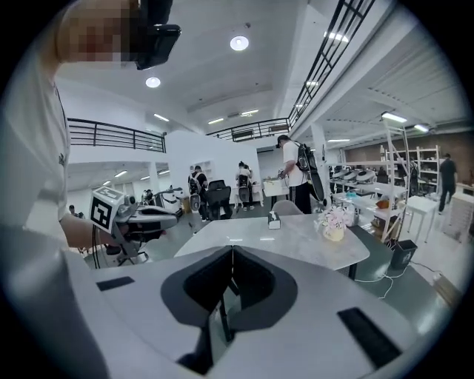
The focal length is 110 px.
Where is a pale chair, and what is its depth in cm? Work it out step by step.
Location: (286, 208)
Opposite edges: (272, 208), (297, 208)
Apparent span = 297 - 272 = 25 px
Real span ≈ 30.2 cm
Distance from the camera = focal length * real span / apparent span = 110 * 30.2 / 25 = 132.9 cm
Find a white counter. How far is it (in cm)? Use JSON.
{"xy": [296, 245], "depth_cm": 58.3}
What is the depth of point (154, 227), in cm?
19.9
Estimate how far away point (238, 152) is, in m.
3.883
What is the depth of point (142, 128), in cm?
356.2
